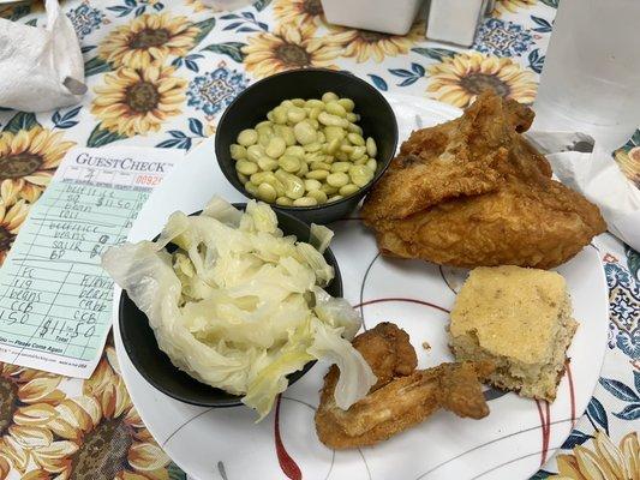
Question: From this vantage point, how far off is the cornbread square @ 515,327? Report lengths in m. Leave out the unit.
Answer: 0.444

Question: For a two-finger grasp, how wide is the black bowl of cabbage @ 162,361? Report lengths in m. Leave out the unit.
Answer: 0.108

Question: For a 0.087 m opening, is the fried chicken breast @ 478,196 narrow enough? (yes/no)
Answer: No.

